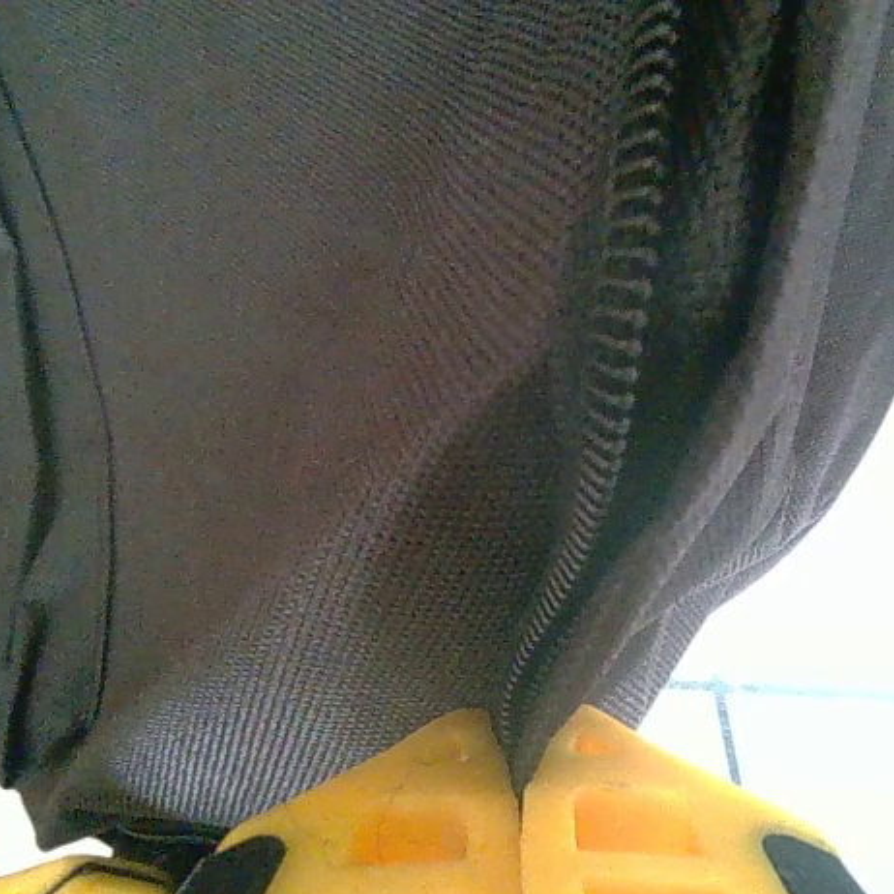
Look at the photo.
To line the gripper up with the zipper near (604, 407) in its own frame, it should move 9mm to the right and 43mm up.
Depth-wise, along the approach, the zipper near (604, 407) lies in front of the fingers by 7mm.
